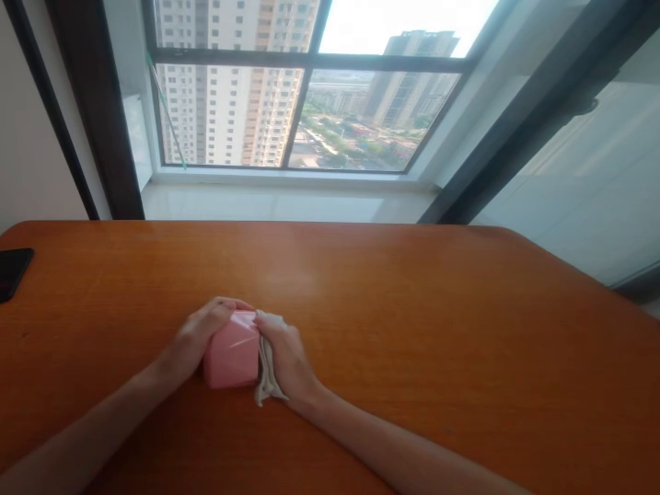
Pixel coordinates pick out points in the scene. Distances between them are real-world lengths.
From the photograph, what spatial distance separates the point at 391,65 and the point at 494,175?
1718 millimetres

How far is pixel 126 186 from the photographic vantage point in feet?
1.957

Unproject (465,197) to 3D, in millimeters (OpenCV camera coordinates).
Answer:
(358, -197, 984)

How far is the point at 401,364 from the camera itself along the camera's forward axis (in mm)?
482

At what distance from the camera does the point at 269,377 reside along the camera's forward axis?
324mm

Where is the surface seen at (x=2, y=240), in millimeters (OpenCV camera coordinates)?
(-709, -5, 432)

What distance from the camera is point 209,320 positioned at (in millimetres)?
315

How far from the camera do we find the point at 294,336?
0.360 meters

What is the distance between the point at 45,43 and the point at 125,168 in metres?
0.339

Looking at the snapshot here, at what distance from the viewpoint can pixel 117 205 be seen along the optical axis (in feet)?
2.056

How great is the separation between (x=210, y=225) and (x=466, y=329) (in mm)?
513

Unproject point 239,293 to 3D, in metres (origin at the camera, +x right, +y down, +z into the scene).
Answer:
(-0.149, 0.107, 0.492)

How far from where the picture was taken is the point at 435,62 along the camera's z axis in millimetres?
2002

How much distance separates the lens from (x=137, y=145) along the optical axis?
5.079 feet

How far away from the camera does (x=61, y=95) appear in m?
0.339

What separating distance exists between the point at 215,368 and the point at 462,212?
0.927 meters
